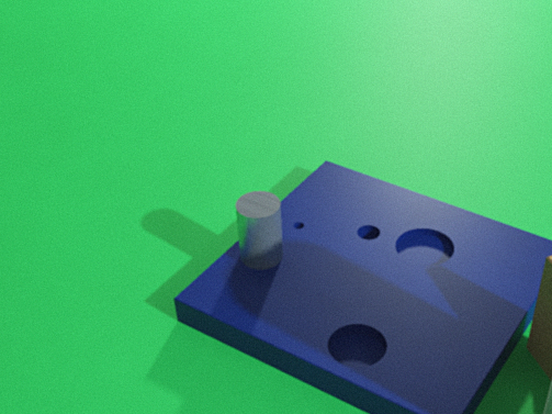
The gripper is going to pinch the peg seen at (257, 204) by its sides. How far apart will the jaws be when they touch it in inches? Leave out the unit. 0.9
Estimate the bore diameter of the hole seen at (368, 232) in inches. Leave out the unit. 0.5
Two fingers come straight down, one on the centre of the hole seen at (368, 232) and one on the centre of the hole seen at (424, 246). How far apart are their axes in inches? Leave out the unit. 1.3
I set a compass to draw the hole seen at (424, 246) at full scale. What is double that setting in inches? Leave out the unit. 1.2
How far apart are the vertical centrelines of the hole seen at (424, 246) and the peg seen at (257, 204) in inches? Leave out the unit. 3.4
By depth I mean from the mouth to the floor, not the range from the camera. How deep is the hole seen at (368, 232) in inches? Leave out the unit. 0.3
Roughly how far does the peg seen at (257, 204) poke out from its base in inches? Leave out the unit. 1.3
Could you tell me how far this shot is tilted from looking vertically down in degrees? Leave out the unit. 53
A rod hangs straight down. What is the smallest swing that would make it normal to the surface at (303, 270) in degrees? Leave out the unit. 0
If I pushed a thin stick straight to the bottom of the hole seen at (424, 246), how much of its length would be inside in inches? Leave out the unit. 0.2
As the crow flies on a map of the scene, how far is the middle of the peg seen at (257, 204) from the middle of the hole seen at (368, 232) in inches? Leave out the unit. 2.4
